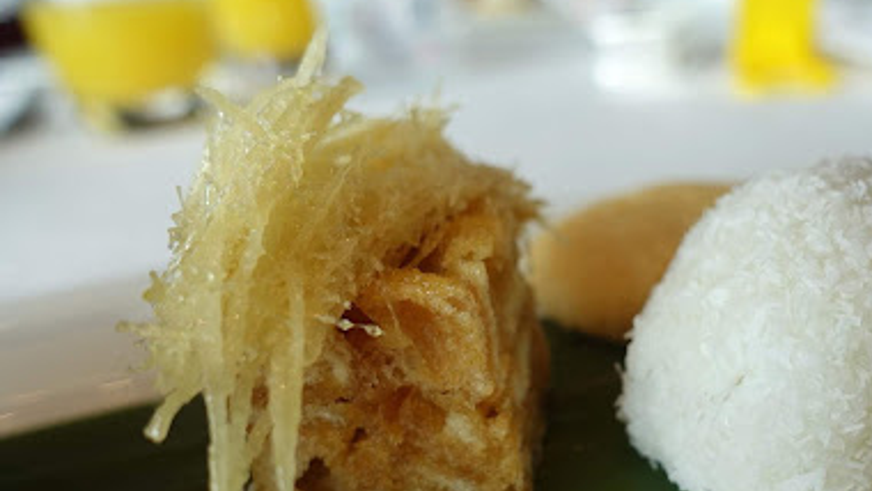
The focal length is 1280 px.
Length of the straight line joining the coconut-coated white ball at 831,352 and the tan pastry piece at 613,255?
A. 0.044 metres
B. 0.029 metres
A
